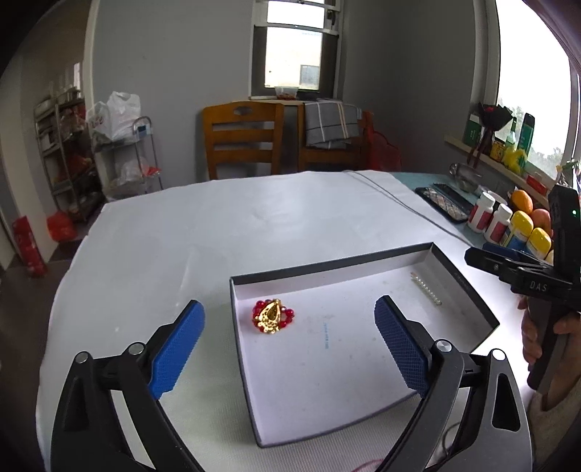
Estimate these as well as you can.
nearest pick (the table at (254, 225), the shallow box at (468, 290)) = shallow box
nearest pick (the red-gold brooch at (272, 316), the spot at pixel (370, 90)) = red-gold brooch at (272, 316)
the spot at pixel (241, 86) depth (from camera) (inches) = 38.0
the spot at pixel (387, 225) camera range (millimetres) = 394
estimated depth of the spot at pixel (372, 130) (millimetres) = 1054
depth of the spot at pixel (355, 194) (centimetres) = 48.4
